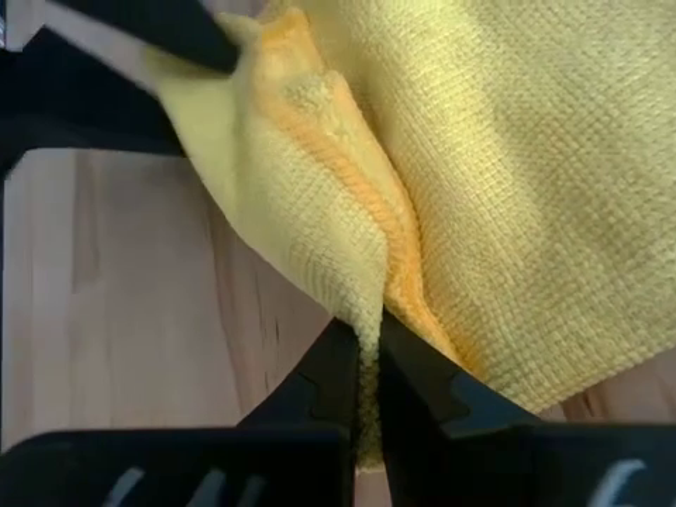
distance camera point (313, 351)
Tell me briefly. 3.3 inches, roughly.
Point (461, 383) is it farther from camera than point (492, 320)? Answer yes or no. no
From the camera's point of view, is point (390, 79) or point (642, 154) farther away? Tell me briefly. Probably point (390, 79).
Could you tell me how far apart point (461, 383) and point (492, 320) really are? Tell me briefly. Around 1.8 inches, point to point.
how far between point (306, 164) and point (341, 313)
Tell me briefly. It's about 1.8 inches.
